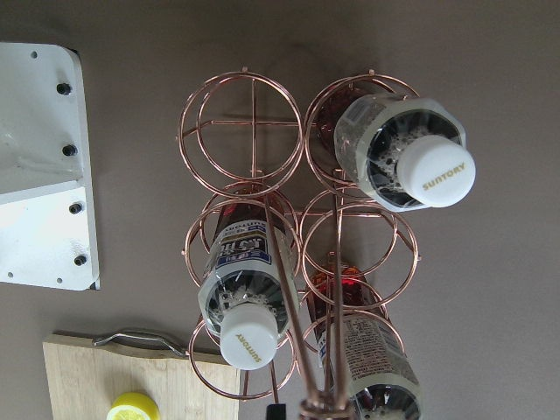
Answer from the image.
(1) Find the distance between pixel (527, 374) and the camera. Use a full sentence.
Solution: Pixel (527, 374) sits 17.7 inches from the camera.
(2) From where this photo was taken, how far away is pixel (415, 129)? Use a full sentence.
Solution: Along the camera's viewing axis, pixel (415, 129) is 8.8 inches out.
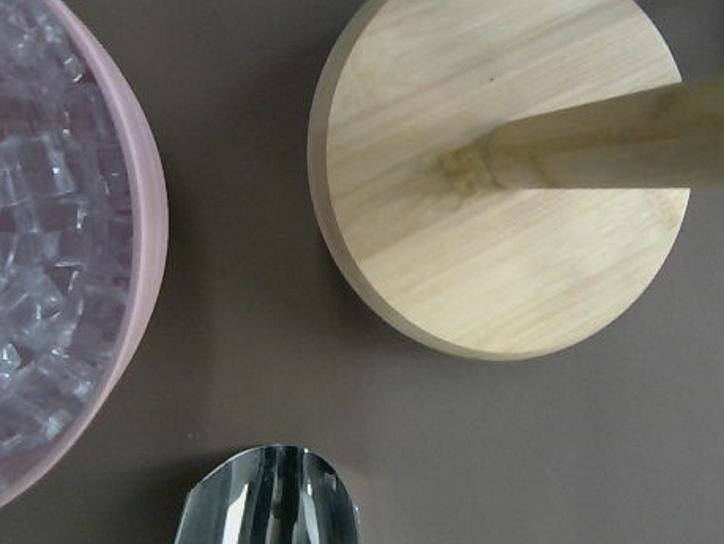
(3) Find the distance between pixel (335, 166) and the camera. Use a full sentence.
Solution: Pixel (335, 166) sits 8.7 inches from the camera.
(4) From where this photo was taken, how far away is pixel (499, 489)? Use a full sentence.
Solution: Along the camera's viewing axis, pixel (499, 489) is 12.3 inches out.
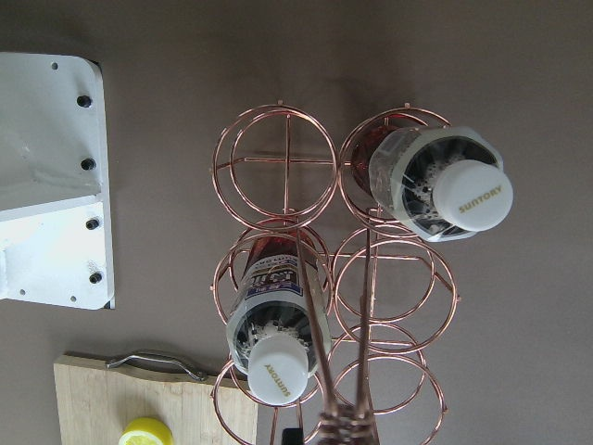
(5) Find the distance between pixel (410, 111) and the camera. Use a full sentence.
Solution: Pixel (410, 111) sits 15.2 inches from the camera.
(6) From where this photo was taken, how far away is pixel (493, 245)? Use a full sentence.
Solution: Along the camera's viewing axis, pixel (493, 245) is 16.3 inches out.
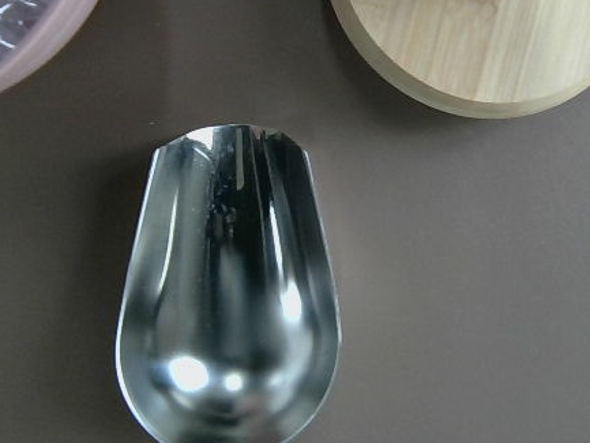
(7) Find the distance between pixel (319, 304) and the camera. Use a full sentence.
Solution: Pixel (319, 304) sits 11.3 inches from the camera.
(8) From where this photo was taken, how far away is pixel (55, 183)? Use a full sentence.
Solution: Along the camera's viewing axis, pixel (55, 183) is 12.4 inches out.
